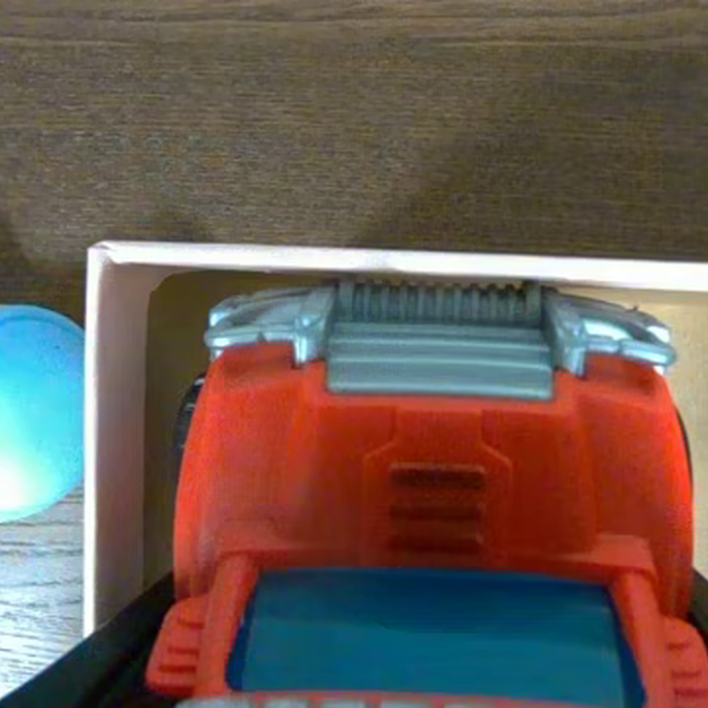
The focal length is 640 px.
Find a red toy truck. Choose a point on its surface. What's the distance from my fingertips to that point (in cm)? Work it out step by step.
Where the fingertips would meet: at (405, 586), depth ≈ 9.5 cm
Red toy truck: at (433, 533), depth ≈ 6.9 cm
Ahead = object depth − fingertip depth = 6.9 − 9.5 = -2.6 cm
Right of the fingertips ≈ 0.3 cm
Down from the fingertips ≈ -1.5 cm
Straight-line distance = √(ahead² + right² + down²) = √((-2.6)² + 0.3² + (-1.5)²) = 3.0 cm
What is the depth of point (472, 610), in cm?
6.5
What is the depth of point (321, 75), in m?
0.174
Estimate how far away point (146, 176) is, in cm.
18.1
